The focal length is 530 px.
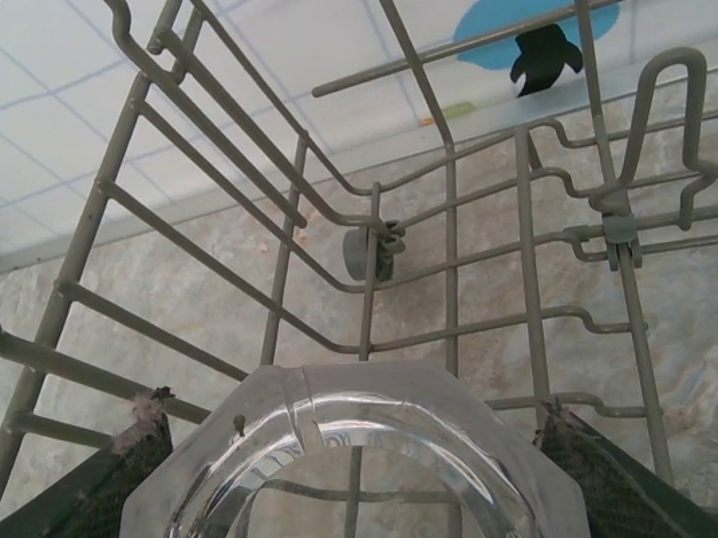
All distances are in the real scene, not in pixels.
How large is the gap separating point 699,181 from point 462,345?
0.116m

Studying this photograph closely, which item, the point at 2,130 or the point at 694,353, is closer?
the point at 694,353

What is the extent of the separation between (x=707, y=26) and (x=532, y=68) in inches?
3.53

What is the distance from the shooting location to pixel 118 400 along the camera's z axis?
13.08 inches

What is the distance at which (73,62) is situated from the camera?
32.4 centimetres

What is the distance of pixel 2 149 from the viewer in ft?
1.302

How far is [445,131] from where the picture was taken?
0.240 metres

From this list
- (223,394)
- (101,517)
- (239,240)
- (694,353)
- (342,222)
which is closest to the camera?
(101,517)

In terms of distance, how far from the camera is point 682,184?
235mm

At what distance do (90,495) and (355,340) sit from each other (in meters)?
0.209

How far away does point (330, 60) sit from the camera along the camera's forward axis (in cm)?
31.7

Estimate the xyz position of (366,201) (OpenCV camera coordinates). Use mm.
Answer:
(4, -41, 317)

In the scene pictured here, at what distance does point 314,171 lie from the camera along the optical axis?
0.362 metres

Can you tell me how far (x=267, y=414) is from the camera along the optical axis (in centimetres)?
8.1

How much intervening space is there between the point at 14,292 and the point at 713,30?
0.545 m

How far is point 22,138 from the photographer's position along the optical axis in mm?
386

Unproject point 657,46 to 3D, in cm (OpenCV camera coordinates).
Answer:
(16.7, -12.5, 29.1)

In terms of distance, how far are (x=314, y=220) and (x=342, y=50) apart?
0.103 meters

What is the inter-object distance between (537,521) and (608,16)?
0.298m

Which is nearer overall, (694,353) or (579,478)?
(579,478)

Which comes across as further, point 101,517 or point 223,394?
point 223,394

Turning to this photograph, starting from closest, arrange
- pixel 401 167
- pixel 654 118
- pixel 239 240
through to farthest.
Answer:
1. pixel 654 118
2. pixel 401 167
3. pixel 239 240

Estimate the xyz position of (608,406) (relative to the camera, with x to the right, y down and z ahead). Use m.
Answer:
(0.097, 0.053, 0.205)
